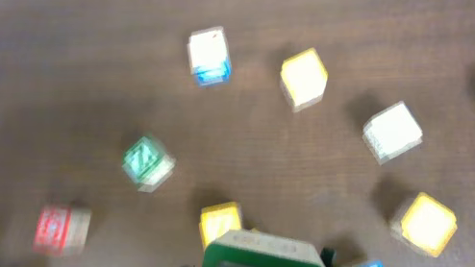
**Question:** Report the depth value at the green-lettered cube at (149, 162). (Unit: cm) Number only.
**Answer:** 27.4

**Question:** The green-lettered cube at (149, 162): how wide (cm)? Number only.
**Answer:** 3.8

